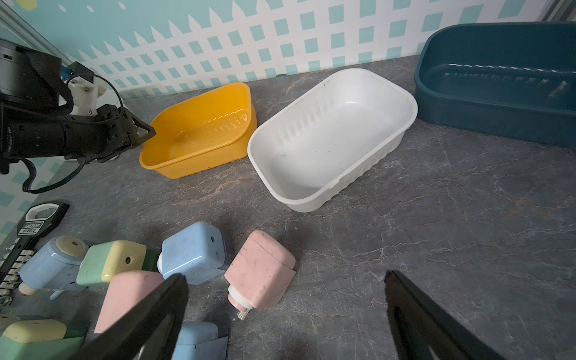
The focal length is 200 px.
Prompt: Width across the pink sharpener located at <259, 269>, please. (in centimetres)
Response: Around 7.7 cm

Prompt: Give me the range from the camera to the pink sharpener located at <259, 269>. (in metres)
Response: Around 0.221 m

